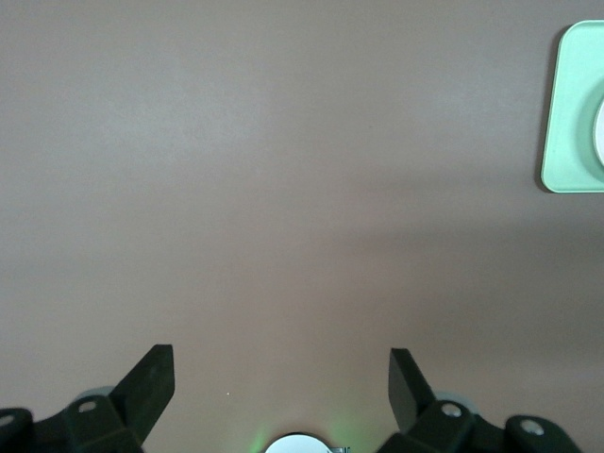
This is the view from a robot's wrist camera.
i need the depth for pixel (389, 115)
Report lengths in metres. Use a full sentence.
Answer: From where the picture was taken, pixel (389, 115) is about 0.597 m away.
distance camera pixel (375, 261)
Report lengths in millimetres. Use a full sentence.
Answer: Pixel (375, 261) lies at roughly 651 mm from the camera.
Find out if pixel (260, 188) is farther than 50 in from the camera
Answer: no
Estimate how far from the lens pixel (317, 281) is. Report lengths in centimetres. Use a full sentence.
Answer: Pixel (317, 281) is at a depth of 65.8 cm.
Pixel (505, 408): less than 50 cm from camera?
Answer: no
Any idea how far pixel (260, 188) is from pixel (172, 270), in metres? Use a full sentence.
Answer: Pixel (260, 188) and pixel (172, 270) are 0.218 m apart.
